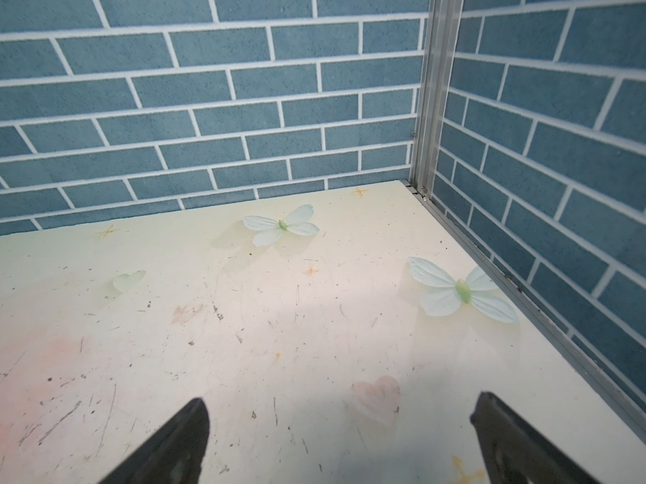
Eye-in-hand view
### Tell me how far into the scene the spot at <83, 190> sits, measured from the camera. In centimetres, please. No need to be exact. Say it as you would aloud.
forty-five centimetres

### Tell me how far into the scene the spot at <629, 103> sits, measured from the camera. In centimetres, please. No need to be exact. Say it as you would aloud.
nineteen centimetres

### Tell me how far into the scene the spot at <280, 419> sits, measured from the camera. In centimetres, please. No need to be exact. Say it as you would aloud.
nineteen centimetres

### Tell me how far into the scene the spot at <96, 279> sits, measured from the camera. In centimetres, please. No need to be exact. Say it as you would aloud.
thirty-three centimetres

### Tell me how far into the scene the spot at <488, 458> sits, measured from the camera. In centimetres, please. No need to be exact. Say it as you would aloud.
eight centimetres

